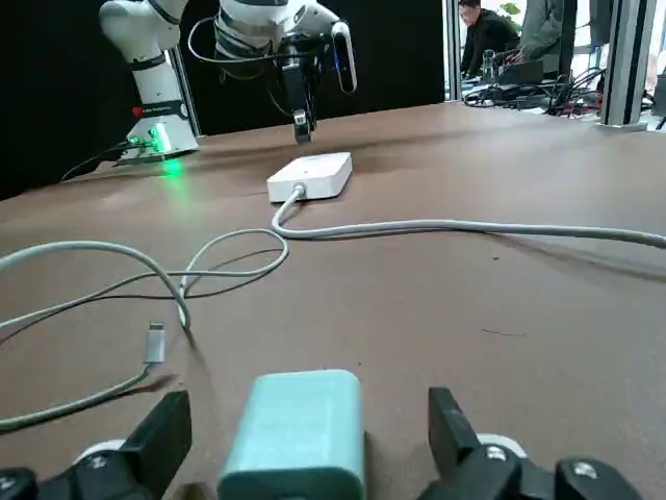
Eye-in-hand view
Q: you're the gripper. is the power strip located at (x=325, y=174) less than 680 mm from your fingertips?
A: yes
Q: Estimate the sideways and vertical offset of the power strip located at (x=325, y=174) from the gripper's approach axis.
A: left 4 mm; up 108 mm
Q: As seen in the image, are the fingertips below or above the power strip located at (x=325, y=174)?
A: below
